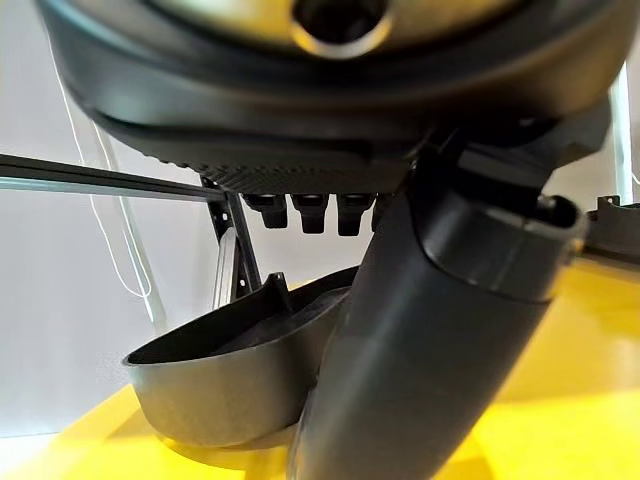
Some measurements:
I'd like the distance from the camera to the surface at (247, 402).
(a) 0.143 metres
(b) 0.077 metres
a
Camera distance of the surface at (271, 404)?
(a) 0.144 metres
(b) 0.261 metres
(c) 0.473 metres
a
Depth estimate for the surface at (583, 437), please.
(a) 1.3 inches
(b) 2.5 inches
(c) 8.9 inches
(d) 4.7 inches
d
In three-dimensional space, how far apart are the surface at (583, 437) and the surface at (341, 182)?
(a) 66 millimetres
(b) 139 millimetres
b
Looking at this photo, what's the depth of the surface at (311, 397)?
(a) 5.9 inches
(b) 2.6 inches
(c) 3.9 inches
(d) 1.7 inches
c
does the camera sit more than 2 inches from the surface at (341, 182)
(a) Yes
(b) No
a
